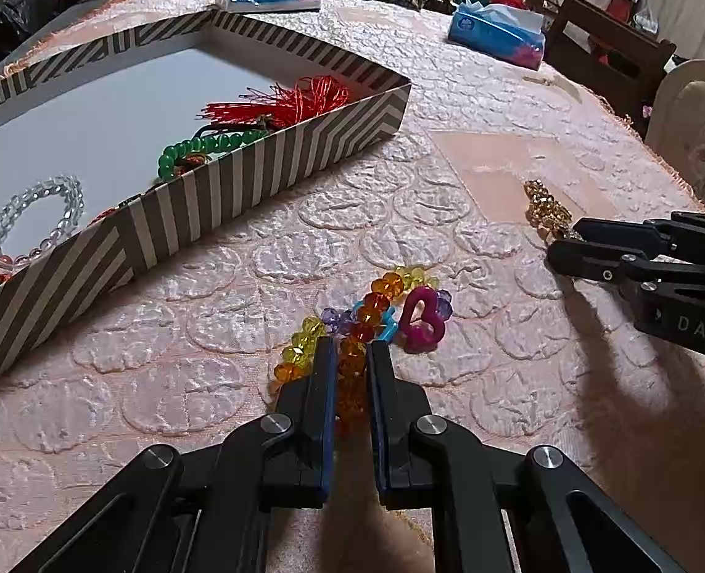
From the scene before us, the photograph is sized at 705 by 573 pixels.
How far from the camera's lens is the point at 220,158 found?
0.128 m

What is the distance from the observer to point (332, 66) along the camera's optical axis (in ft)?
0.749

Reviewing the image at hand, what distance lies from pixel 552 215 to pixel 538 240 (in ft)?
0.086

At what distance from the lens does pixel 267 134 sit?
18.9cm

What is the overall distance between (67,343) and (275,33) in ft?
0.856

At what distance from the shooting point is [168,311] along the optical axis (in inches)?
5.06

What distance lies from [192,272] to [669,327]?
183mm

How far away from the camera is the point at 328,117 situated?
6.32 inches

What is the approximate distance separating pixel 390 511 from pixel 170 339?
92 mm

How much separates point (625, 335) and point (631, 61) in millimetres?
914

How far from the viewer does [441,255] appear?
16.8 cm

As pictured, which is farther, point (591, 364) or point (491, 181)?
point (491, 181)

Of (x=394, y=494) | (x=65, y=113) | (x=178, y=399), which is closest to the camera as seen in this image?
(x=394, y=494)

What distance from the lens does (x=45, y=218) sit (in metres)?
0.138

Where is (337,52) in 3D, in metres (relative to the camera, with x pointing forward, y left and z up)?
(0.221, 0.010, 0.157)

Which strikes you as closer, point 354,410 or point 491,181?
point 354,410

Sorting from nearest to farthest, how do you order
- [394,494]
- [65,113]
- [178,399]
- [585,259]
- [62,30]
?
[394,494], [178,399], [585,259], [65,113], [62,30]

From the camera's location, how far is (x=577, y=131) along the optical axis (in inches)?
12.22

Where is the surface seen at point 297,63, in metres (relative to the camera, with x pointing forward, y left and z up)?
(0.245, 0.041, 0.164)

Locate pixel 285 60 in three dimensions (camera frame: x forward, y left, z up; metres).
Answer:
(0.250, 0.051, 0.171)

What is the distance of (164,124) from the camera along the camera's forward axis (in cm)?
19.6

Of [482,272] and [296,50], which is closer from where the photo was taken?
[482,272]

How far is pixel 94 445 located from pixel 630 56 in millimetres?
1103
